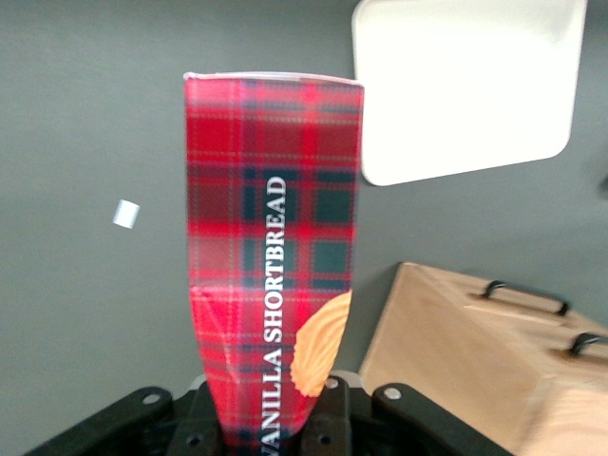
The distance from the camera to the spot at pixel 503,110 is 59.1 centimetres.
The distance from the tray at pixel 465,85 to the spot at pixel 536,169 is 21.1 centimetres.
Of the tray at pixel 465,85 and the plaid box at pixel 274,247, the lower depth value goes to the plaid box.
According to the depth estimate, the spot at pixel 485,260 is 68.2 centimetres from the camera.
